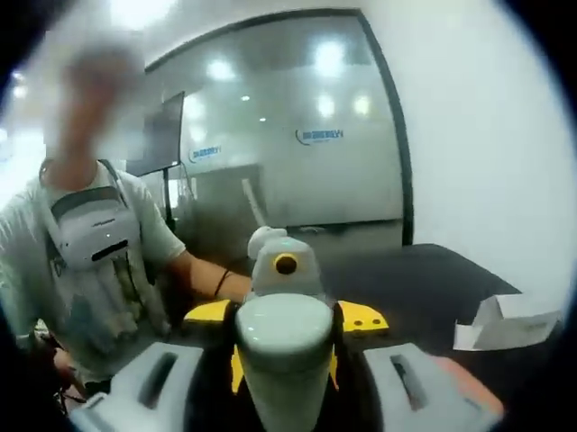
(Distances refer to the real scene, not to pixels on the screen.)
- How far is the spot at column 379, row 275 from the spot at column 298, row 173? Reply in plain English.
- Straight-line distance, the spot at column 379, row 275 to the spot at column 298, row 173: 63.2 cm.
- Quick one: depth of the spot at column 372, row 94? Use a full sentence.
- Along the camera's viewing axis, the spot at column 372, row 94 is 79.8 cm out.
- From this vantage point, how far off is the spot at column 409, row 288? Use a full sentence.
- The depth of the spot at column 409, row 288 is 36.1 cm.
